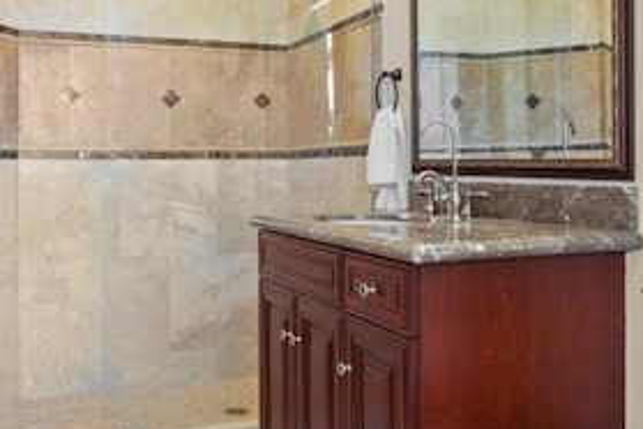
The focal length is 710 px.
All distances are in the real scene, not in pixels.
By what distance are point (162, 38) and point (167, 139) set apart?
445mm

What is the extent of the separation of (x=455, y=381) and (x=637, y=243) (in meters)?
0.50

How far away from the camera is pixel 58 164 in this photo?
294cm

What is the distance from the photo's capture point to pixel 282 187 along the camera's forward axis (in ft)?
10.7

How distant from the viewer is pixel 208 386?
305cm

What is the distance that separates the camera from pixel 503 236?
154cm

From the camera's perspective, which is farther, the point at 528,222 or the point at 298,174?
the point at 298,174

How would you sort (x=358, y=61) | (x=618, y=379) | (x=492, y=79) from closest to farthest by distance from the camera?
(x=618, y=379) → (x=492, y=79) → (x=358, y=61)

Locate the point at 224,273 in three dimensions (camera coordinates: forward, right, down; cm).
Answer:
(316, -43, 25)

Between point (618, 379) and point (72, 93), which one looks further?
point (72, 93)

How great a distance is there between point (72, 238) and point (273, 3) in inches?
53.9

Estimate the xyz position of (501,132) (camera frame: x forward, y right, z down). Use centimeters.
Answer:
(199, 50, -23)

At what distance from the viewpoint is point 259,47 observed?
10.6ft

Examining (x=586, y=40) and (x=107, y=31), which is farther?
(x=107, y=31)

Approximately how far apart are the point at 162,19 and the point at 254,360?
153cm

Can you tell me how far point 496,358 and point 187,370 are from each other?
1.90m

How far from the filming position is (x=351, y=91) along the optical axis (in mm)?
2738

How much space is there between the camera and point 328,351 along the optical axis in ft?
5.91

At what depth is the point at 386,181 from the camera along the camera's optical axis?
2.28 metres

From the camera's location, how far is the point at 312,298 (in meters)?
1.88

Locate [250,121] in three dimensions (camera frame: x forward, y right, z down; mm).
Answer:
(3234, -332, -432)

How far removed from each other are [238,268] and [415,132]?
119cm

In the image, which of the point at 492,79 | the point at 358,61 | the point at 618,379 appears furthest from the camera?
the point at 358,61
